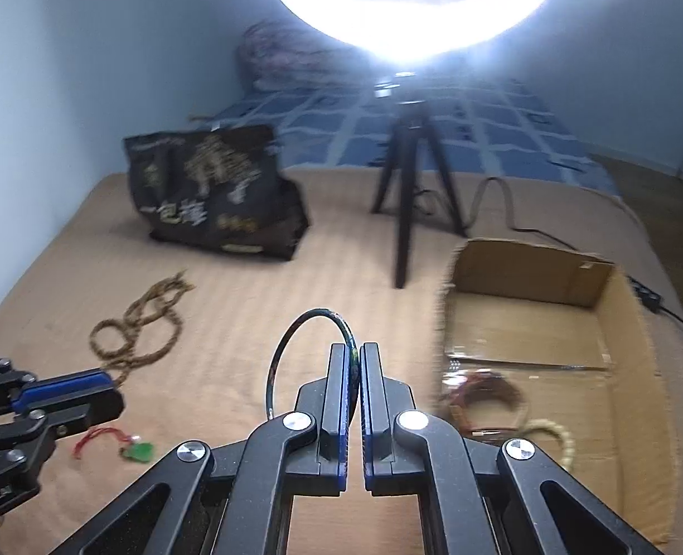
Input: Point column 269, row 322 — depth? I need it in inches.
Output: The depth is 12.4 inches.
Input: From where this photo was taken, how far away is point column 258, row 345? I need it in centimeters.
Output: Around 29.7 centimeters.
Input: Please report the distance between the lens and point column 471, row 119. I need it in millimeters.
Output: About 717 millimeters from the camera.
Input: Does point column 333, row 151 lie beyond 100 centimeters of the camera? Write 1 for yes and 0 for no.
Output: 0
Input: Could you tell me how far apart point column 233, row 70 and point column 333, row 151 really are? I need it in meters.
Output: 0.656 meters
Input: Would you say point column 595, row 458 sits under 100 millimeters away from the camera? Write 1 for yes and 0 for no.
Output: 0
